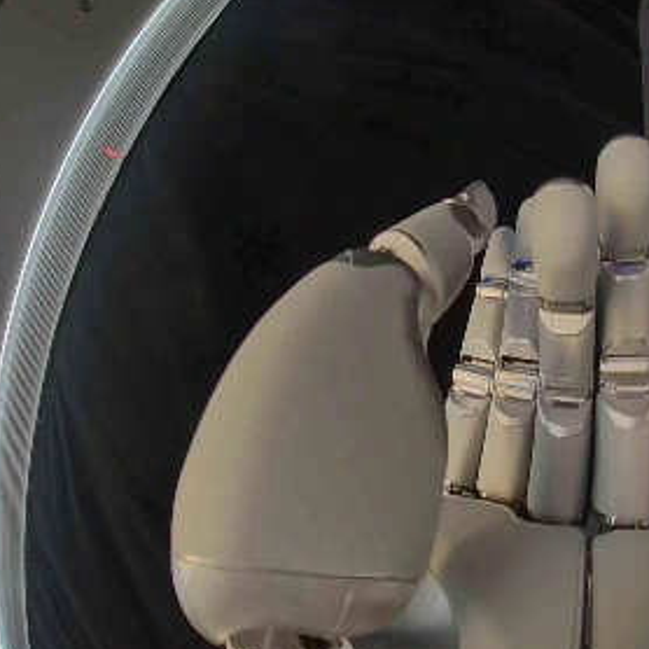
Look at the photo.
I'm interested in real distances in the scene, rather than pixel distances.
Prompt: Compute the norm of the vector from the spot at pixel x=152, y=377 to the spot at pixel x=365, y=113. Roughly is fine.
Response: 80cm

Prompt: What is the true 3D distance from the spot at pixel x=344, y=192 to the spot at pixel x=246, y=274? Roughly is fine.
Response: 28cm

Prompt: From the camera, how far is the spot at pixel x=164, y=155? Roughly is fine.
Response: 104cm

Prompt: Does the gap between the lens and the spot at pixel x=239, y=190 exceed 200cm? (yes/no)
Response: No

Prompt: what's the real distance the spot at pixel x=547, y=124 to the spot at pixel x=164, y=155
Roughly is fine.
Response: 120cm

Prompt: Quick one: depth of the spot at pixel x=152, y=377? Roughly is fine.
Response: 86cm

